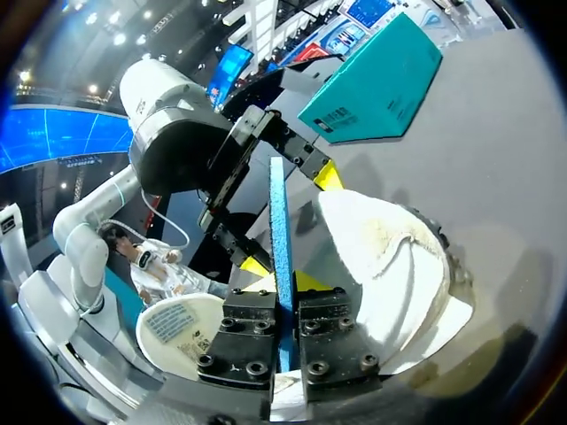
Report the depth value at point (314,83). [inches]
23.3 in or so.

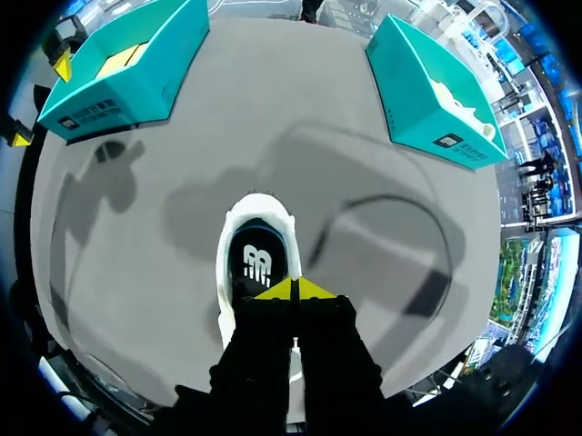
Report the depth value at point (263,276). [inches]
7.6 in or so.

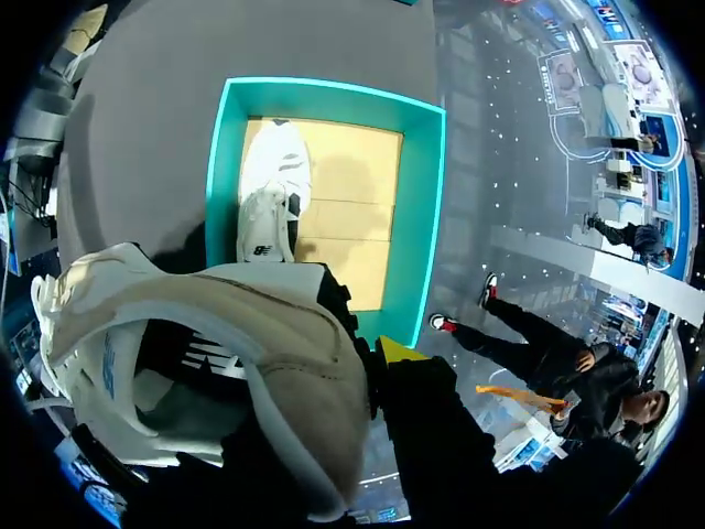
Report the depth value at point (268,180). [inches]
11.2 in or so.

